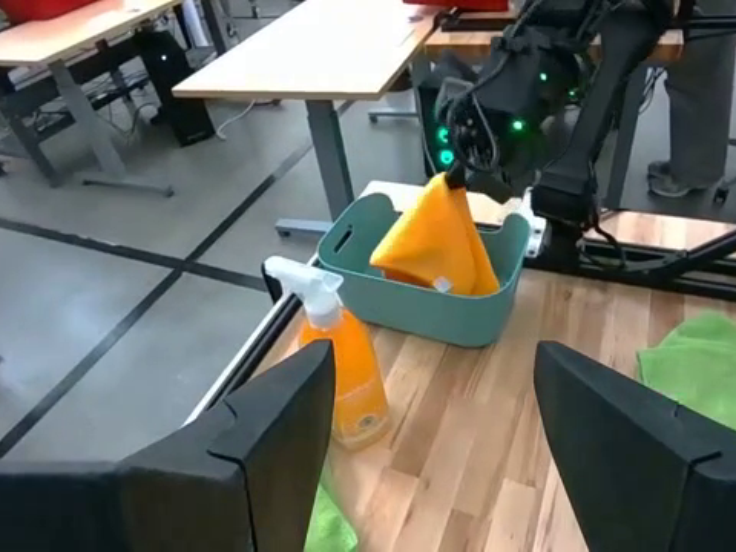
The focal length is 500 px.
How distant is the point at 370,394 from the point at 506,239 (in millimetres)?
328

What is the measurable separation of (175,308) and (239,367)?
1.62 meters

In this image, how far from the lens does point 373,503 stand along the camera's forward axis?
0.55 m

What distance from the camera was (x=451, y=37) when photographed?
5.665ft

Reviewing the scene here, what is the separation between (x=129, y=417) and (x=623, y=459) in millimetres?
1989

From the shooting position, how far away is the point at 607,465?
0.248ft

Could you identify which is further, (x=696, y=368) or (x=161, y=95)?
(x=161, y=95)

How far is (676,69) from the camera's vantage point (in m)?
1.78

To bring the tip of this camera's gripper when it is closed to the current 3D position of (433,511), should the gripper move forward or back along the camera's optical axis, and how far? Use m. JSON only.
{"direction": "forward", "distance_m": 0.425}

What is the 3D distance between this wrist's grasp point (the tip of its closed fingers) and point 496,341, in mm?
609

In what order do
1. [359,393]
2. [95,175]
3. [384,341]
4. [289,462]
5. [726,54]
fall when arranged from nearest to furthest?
[289,462]
[359,393]
[384,341]
[726,54]
[95,175]

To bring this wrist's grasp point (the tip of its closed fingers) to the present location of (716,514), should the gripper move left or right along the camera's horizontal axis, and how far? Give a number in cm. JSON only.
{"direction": "right", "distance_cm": 2.3}

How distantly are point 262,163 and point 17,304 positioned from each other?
1.47m

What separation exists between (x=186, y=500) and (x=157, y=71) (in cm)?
374.1

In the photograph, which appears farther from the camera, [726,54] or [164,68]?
[164,68]

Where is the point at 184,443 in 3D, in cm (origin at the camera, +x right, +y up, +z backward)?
(-2.3, -2.1, -6.3)

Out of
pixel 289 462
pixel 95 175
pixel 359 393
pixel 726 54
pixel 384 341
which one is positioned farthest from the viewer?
pixel 95 175

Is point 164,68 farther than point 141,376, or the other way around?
point 164,68

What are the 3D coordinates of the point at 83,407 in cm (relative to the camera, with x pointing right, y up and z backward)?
(-103.9, -48.0, -186.1)

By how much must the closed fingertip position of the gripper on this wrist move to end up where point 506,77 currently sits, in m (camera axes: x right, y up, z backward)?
(0.118, 0.212, -0.364)

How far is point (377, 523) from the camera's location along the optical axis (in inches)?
21.02

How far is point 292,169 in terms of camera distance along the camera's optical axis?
296.5 cm

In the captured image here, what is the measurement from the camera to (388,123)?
3235 millimetres

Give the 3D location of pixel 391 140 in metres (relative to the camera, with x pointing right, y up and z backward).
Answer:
(0.150, 0.836, -3.063)

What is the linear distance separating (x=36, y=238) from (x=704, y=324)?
123.85 inches

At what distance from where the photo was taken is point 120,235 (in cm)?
270.4

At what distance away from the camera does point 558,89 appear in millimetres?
490
